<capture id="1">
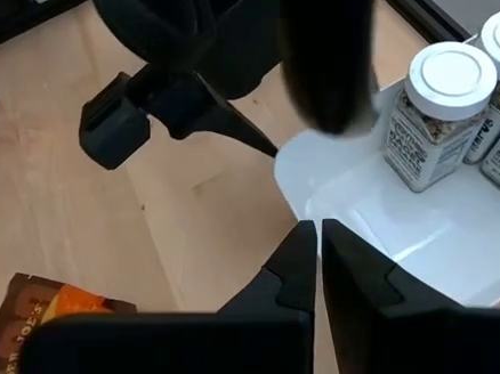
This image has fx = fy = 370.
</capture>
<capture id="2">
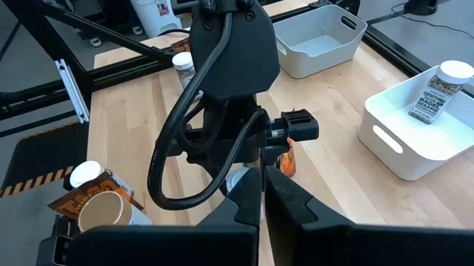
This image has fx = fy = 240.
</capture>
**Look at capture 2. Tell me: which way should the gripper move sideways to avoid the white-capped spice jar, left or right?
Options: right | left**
left

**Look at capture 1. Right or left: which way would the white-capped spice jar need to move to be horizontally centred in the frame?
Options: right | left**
left

